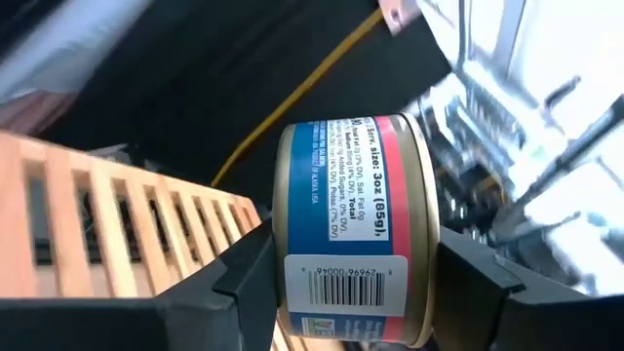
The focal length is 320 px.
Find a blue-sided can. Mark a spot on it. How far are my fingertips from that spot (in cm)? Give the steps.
Where the fingertips would meet: pixel (343, 233), depth ≈ 11.0 cm
Blue-sided can: pixel (356, 225), depth ≈ 8.5 cm
Ahead = object depth - fingertip depth = 8.5 - 11.0 = -2.5 cm
Right of the fingertips ≈ 0.1 cm
Down from the fingertips ≈ -0.6 cm
Total distance = √(ahead² + right² + down²) = √((-2.5)² + 0.1² + (-0.6)²) = 2.6 cm
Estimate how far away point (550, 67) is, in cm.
286.8
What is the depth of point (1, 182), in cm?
16.5
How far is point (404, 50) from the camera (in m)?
1.821
